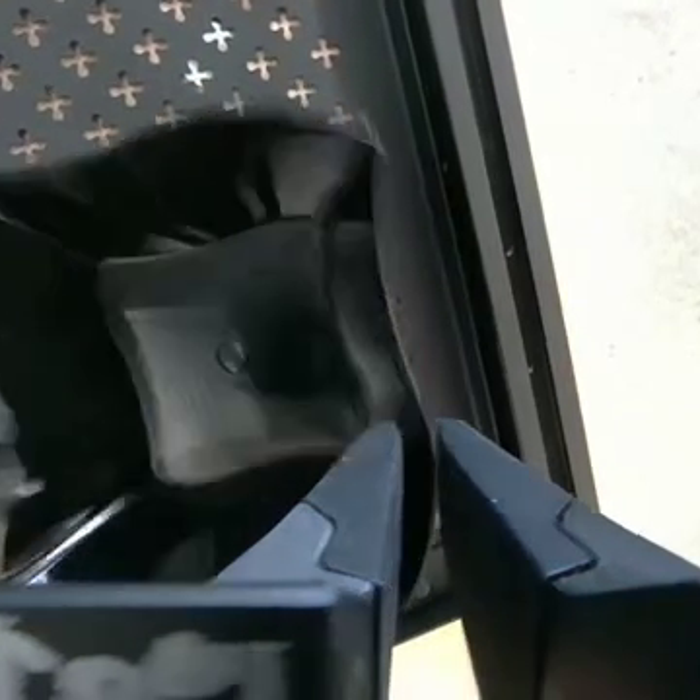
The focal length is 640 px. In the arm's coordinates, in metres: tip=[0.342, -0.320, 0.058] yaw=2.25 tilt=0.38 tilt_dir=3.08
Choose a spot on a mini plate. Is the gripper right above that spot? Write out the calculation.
Mini plate: at (189, 350)
Spot straight below the gripper: (363, 408)
Error right in the picture: about -0.041 m
Error up in the picture: about 0.013 m
Picture right, in the arm's axes = (cos(yaw), sin(yaw)) = (cos(2.25), sin(2.25)) = (-0.628, 0.778)
Picture up, in the arm's axes = (-sin(yaw), cos(yaw)) = (-0.778, -0.628)
Move = error right * picture right + error up * picture up = -0.041 * (-0.628, 0.778) + 0.013 * (-0.778, -0.628) = (0.016, -0.040) m
New position = tip + move = (0.342, -0.320) + (0.016, -0.040) = (0.358, -0.360) m
Length of the move = sqrt(0.016^2 + (-0.040)^2) = 0.043 m
Lined up (within 0.02 m)? 0.043 >= 0.02, so no
